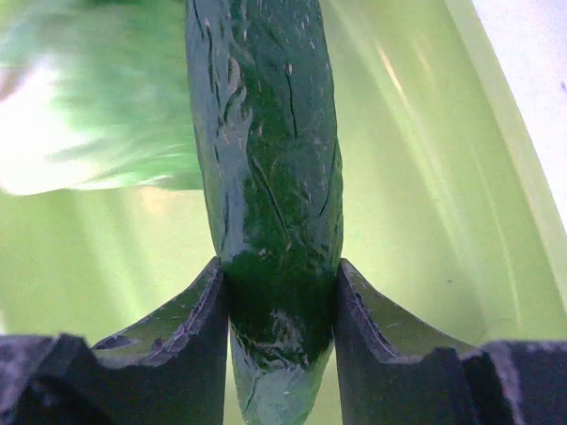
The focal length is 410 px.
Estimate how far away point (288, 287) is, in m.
0.110
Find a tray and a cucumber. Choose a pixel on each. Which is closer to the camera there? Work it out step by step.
Tray: at (485, 182), depth ≈ 21.8 cm
Cucumber: at (269, 135), depth ≈ 10.0 cm
Compare the depths: 10.0 < 21.8
Answer: cucumber
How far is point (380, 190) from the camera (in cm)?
23.3
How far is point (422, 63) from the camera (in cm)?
21.9
